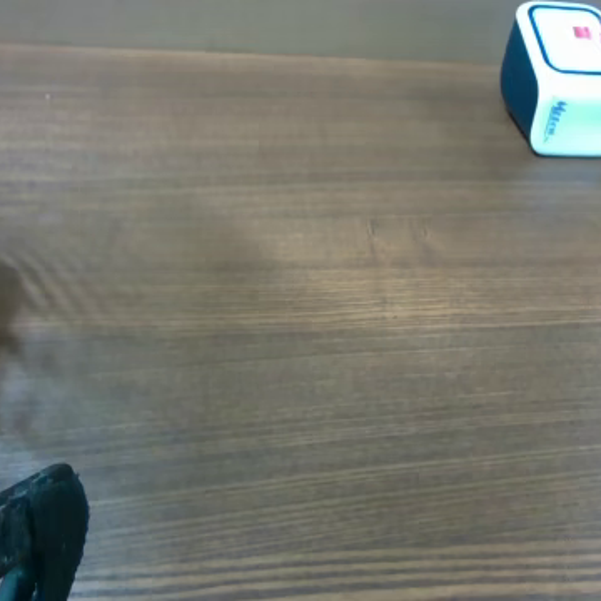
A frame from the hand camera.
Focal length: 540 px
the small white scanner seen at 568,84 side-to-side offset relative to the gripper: right: 6.3 inches
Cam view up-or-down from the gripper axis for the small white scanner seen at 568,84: up
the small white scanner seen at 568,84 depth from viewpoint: 16.9 inches
